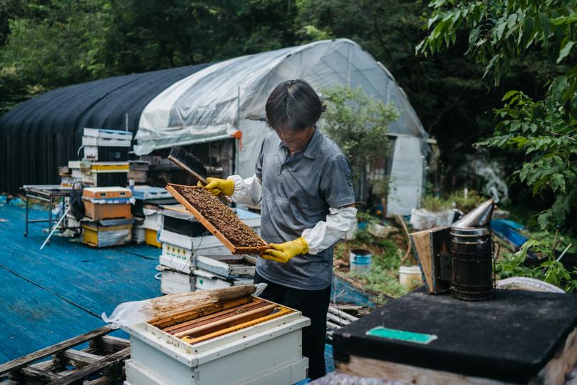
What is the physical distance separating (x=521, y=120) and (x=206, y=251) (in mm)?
3430

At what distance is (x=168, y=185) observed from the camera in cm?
301

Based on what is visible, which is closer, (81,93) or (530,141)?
(530,141)

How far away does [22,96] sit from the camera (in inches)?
810

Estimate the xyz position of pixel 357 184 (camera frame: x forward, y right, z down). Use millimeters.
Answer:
(11578, 1644, -196)

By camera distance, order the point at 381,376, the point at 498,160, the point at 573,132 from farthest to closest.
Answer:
the point at 498,160 > the point at 573,132 > the point at 381,376

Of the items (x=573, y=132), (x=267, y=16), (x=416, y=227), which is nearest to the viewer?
(x=573, y=132)

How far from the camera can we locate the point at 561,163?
10.5ft

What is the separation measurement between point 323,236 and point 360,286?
414 cm

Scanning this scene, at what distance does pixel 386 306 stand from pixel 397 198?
413 inches

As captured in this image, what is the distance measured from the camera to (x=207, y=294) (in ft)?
8.87

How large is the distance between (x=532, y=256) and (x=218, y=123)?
6172 millimetres

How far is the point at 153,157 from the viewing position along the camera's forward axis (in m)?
11.1

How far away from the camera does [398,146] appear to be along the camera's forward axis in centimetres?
1276

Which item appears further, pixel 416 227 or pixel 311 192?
pixel 416 227

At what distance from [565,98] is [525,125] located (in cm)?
148

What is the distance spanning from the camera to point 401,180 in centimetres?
1297

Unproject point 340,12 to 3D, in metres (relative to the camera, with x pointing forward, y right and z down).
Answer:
(14.95, 1.62, -5.55)

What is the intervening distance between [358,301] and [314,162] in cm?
369

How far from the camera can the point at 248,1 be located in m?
19.3

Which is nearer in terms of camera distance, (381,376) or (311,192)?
(381,376)

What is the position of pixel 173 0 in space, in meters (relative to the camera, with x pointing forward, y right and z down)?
(19.69, -4.68, -7.81)

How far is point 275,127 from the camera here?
8.86ft
